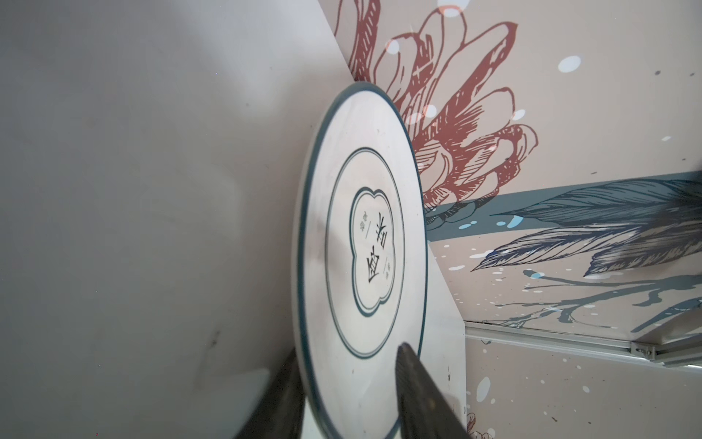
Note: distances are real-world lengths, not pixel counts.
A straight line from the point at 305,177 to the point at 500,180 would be nine inches long.
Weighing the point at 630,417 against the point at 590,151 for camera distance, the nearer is the point at 590,151.
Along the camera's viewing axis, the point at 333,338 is four inches out.
